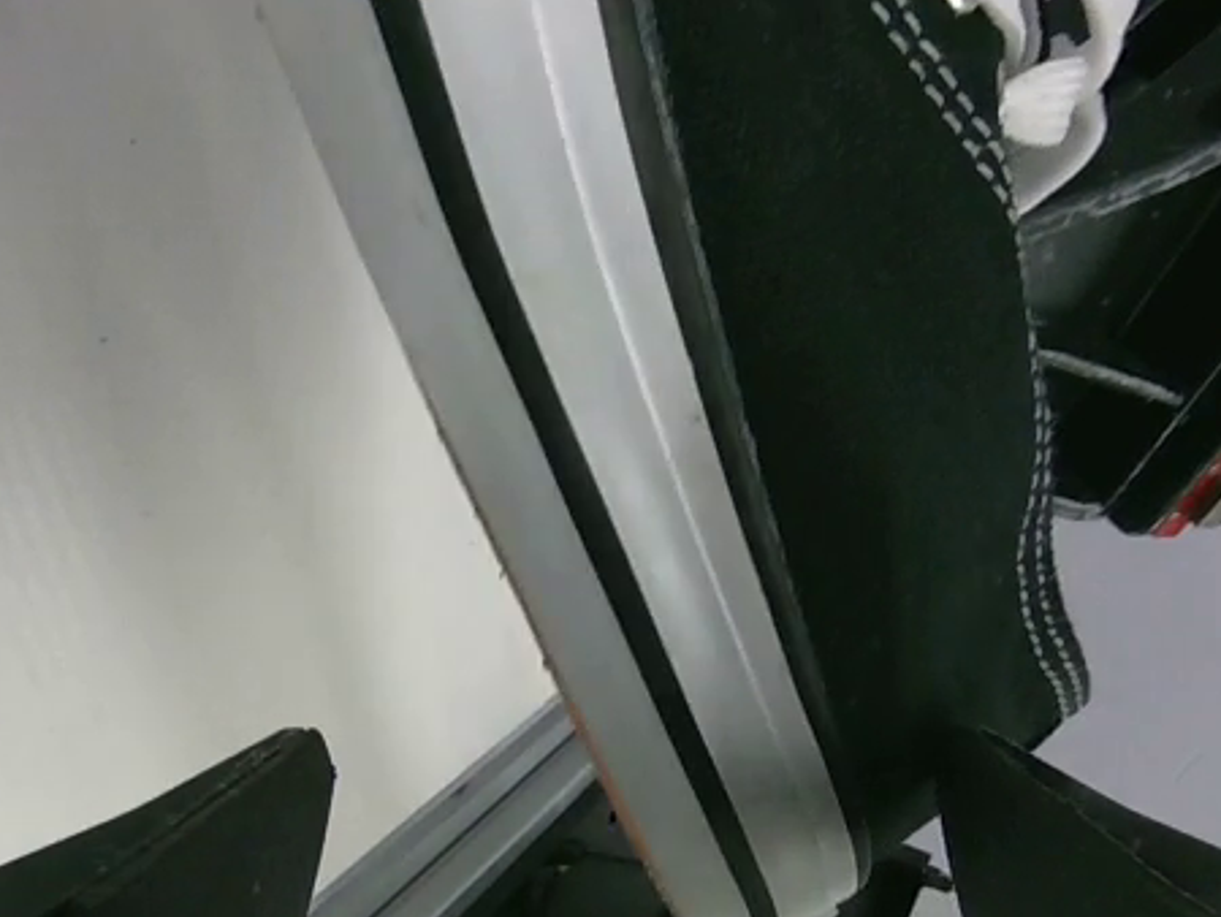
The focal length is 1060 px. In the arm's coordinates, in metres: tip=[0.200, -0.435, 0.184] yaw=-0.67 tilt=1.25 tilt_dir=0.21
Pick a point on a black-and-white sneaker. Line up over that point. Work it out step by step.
Black-and-white sneaker: at (682, 215)
Where the gripper would land: (628, 754)
Offset right in the picture ≈ -0.045 m, after correcting for the viewing angle (in raw pixels, the point is right of the landing spot)
Offset up in the picture ≈ 0.058 m
Picture right, in the arm's axes = (cos(yaw), sin(yaw)) = (cos(-0.67), sin(-0.67)) = (0.784, -0.621)
Picture up, in the arm's axes = (-sin(yaw), cos(yaw)) = (0.621, 0.784)
Move = offset right × picture right + offset up × picture up = -0.045 × (0.784, -0.621) + 0.058 × (0.621, 0.784) = (0.001, 0.073) m
Goal = tip + move = (0.200, -0.435) + (0.001, 0.073) = (0.201, -0.362) m
Length of the move = √(0.001² + 0.073²) = 0.073 m
Lined up before the move (within 0.02 m)? 0.073 ≥ 0.02, so no
